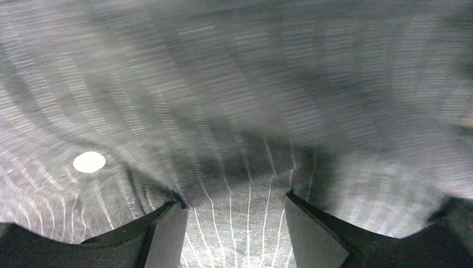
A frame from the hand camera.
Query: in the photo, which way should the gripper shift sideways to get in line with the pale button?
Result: left
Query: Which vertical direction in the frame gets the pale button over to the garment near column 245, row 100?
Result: up
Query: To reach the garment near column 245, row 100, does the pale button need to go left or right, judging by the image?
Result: right
